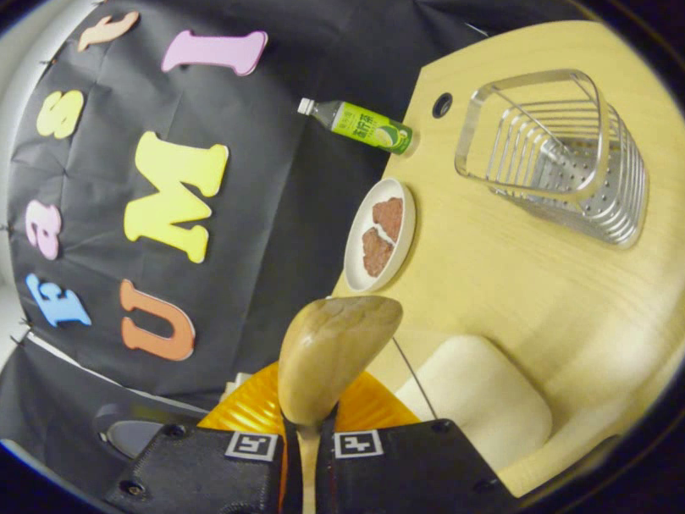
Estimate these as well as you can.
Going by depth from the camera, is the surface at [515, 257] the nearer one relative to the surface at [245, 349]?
Yes
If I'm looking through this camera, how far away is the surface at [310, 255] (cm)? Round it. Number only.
70
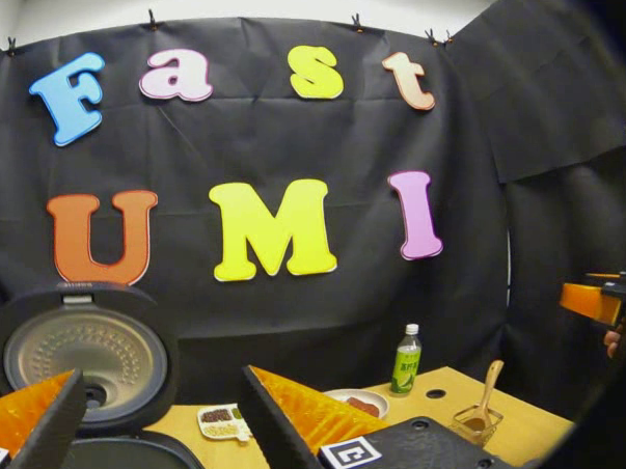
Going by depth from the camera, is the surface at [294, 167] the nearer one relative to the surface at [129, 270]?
No
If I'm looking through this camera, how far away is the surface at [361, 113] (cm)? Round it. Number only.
103
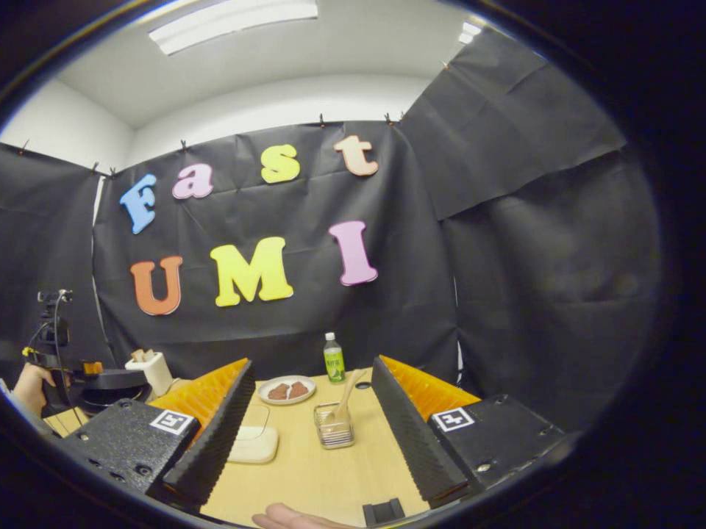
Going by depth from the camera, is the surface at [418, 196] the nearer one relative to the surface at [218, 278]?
No
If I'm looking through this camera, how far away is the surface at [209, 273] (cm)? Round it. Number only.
89
